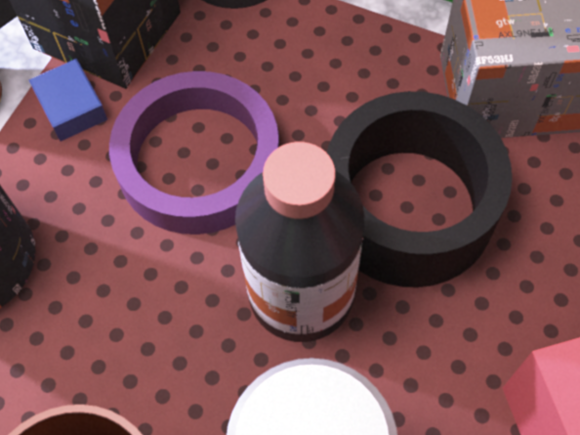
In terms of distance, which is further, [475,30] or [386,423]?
[475,30]

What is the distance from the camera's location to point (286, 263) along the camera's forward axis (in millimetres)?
368

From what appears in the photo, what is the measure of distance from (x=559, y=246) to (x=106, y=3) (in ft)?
0.97

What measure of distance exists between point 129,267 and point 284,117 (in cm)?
13.5

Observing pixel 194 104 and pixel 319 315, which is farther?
pixel 194 104

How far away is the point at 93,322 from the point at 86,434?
0.307ft

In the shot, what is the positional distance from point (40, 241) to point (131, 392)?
0.11m

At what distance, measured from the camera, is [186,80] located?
0.51 metres

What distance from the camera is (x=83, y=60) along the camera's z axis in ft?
1.73

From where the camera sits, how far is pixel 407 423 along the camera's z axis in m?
0.44

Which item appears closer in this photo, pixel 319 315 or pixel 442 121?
pixel 319 315

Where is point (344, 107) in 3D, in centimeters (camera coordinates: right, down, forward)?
(3.4, -7.0, 52.5)

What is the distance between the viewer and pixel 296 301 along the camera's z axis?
399 mm

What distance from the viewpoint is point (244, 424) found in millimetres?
316

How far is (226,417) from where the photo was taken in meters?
0.44

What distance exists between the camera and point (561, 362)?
381mm

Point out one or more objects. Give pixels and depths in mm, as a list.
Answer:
- bottle (300, 243): 362 mm
- block (68, 100): 508 mm

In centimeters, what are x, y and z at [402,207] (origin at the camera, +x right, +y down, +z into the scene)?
(6.7, -0.6, 49.2)
